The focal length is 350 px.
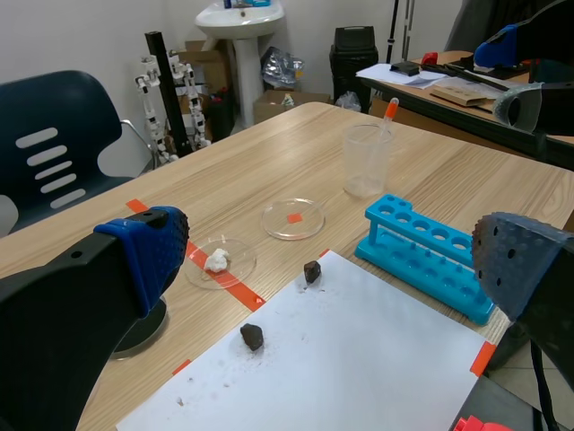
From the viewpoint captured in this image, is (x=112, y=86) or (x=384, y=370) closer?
(x=384, y=370)

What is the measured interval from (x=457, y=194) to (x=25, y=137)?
107.7 cm

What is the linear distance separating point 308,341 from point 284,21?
8.067 feet

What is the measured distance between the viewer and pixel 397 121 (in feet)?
3.46

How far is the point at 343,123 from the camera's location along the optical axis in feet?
2.57

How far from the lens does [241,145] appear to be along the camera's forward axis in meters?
0.72

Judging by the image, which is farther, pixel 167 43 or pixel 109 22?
pixel 167 43

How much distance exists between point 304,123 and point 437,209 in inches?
15.22

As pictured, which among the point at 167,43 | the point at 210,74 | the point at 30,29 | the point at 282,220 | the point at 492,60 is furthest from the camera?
the point at 210,74

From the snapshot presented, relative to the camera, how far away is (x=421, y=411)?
0.991 feet

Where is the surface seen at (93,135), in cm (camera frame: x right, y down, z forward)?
(-60.2, -26.7, 107.2)

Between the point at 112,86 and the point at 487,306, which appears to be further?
the point at 112,86

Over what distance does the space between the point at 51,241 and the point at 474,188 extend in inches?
25.60

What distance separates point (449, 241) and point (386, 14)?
8.112 feet

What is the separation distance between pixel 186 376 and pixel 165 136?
192.8cm

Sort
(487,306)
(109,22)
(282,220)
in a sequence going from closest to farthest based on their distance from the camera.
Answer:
(487,306) → (282,220) → (109,22)

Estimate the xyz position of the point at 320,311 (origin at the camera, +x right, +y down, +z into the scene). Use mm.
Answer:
(33, 98, 389)

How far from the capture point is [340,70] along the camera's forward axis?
90.93 inches

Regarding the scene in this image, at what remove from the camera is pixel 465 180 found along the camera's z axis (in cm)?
58.2

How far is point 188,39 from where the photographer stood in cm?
211.0

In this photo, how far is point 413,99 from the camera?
3.228 feet

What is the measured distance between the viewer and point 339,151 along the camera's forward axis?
0.68 metres

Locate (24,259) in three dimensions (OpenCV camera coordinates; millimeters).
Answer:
(-366, 51, 480)
